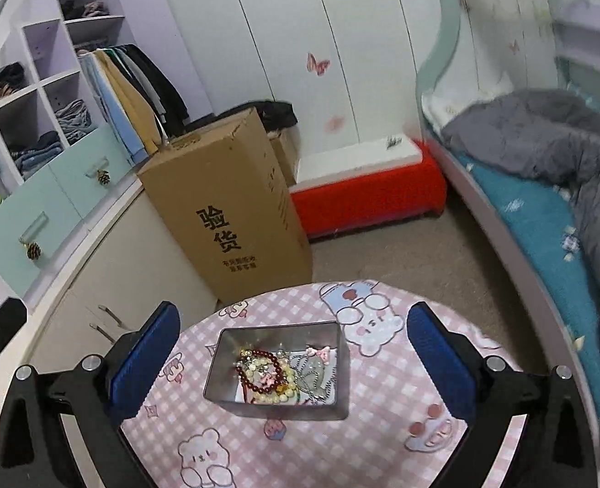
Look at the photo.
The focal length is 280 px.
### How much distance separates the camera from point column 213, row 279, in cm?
Close to 124.1 cm.

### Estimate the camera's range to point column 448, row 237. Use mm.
Roughly 1294 mm.

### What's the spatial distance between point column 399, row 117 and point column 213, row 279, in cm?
~128.2 cm

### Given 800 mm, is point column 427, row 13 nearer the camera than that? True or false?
False

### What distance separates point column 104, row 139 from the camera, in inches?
33.8 in.

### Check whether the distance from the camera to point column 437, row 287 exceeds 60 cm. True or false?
True

